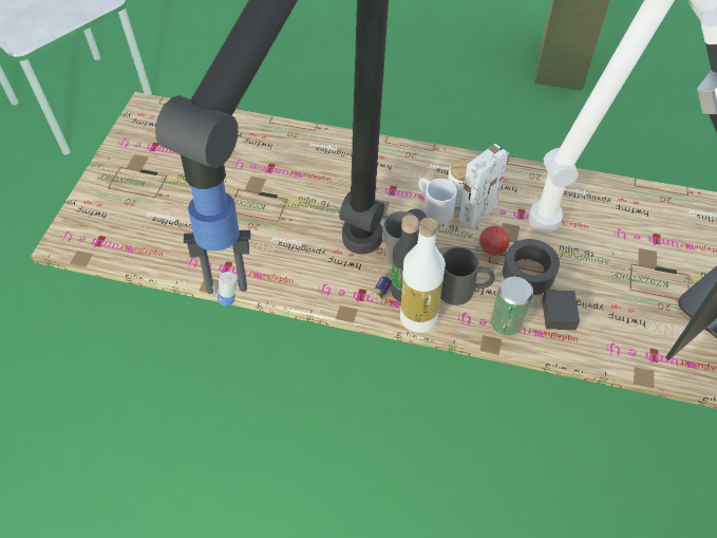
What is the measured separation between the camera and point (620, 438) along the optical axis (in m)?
2.094

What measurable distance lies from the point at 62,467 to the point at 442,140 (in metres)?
1.694

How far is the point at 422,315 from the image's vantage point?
56.56 inches

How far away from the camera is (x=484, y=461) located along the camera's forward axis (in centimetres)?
206.0

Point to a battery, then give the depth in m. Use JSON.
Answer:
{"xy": [380, 289], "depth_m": 1.521}

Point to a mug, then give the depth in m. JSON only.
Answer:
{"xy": [439, 192], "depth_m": 1.659}

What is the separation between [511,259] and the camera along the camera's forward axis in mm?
1533

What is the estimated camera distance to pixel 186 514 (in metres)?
1.986

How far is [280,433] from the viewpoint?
2.113m

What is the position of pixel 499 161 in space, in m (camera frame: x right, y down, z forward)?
(0.292, -0.222, 1.523)

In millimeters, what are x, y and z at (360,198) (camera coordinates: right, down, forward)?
(4, -142, 1486)

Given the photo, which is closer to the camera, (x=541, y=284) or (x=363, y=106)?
(x=363, y=106)

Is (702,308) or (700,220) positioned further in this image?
(700,220)

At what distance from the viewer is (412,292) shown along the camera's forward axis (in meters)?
1.381

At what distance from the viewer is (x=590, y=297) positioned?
1.534 meters

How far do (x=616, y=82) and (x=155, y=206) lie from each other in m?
1.013

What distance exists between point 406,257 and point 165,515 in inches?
43.33

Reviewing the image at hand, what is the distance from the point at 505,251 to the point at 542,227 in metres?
0.111

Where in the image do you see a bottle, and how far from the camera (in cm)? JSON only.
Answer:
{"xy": [422, 280], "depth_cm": 133.9}
